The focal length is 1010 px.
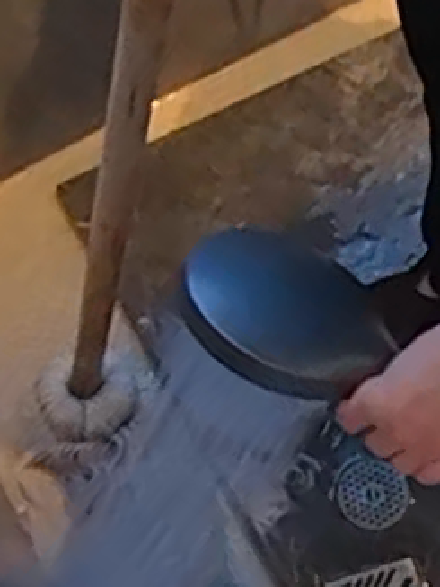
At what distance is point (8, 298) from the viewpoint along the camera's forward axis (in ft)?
3.664

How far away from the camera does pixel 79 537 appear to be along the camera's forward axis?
0.964 metres

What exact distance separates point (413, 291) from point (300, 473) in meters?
0.218

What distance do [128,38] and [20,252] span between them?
57.8 cm

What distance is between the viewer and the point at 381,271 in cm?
108.9

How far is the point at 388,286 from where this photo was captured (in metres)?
1.050

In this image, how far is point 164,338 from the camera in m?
1.042

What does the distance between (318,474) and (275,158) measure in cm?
35.9

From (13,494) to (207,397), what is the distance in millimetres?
220

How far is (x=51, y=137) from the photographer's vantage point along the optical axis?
3.681 feet

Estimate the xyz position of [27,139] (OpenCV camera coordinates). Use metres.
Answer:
(-0.197, -0.157, 1.100)

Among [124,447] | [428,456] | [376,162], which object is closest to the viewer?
[428,456]

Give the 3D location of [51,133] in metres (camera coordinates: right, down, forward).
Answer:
(-0.176, -0.165, 1.119)

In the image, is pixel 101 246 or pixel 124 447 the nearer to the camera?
pixel 101 246

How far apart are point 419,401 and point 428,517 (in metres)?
0.487

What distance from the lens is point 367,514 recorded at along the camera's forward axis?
981 mm

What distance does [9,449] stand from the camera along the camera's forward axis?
40.92 inches

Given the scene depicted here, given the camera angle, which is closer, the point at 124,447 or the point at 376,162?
the point at 124,447

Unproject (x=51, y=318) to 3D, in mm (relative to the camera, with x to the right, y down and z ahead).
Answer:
(-178, 28, 1096)

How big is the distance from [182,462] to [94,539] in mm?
113

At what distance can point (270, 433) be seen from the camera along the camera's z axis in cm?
101.2

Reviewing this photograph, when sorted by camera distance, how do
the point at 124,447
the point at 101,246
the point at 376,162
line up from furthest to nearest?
1. the point at 376,162
2. the point at 124,447
3. the point at 101,246

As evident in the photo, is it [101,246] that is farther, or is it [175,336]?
[175,336]
